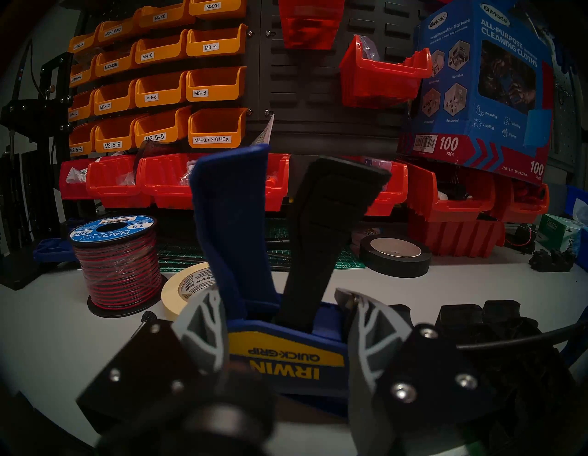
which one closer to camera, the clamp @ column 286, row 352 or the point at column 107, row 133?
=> the clamp @ column 286, row 352
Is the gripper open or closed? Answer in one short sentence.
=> The gripper is open, with its fingers apart on either side of the clamp.
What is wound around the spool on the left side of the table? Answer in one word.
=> Wire
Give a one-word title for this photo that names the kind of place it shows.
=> Workshop
